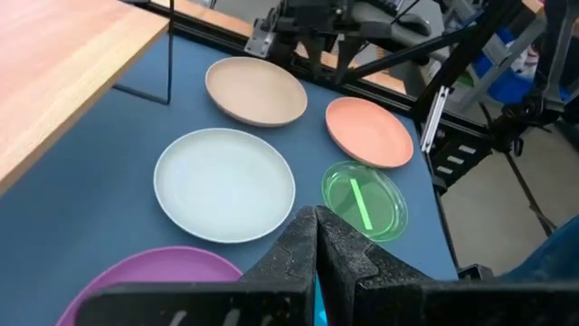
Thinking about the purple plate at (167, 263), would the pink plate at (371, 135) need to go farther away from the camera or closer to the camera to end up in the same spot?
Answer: Closer
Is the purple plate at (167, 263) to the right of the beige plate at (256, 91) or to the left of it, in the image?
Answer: Left
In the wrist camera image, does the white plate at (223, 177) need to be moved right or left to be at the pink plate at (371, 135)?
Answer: Right
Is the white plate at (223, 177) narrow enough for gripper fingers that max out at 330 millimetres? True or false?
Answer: True
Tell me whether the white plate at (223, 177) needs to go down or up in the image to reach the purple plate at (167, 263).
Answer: Down
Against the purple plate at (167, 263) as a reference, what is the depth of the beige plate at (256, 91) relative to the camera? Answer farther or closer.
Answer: Farther
